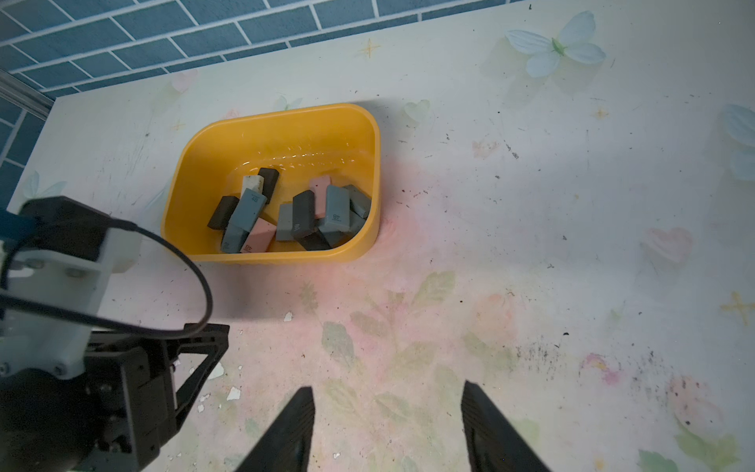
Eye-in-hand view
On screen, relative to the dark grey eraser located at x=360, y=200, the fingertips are lower.
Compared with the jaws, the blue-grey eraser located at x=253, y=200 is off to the left.
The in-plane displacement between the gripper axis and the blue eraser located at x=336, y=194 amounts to 2 inches left and 0 inches up.
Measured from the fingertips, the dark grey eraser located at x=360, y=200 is 9 inches away.
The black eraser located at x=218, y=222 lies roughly 13 inches from the fingertips.
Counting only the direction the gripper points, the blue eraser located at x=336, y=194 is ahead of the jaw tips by 8 inches.
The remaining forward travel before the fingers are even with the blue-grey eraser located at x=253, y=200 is 10 inches.
